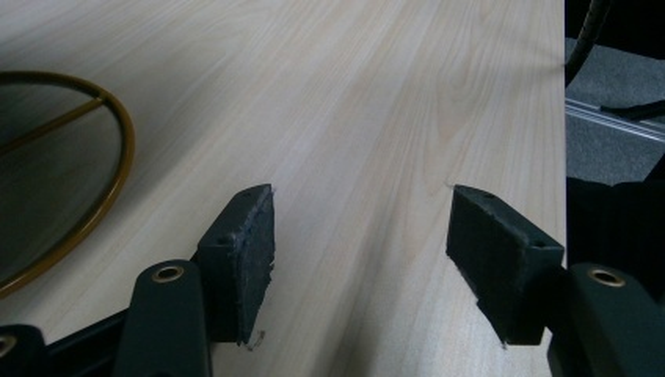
Prompt: What's the distance from my viewpoint to the surface at (278, 98)?
Response: about 21 cm

Prompt: How far away from the viewer does the surface at (507, 140) sit?
Response: about 20 cm

Prompt: So how far away from us is the surface at (69, 347) in this picture?
Response: about 6 cm

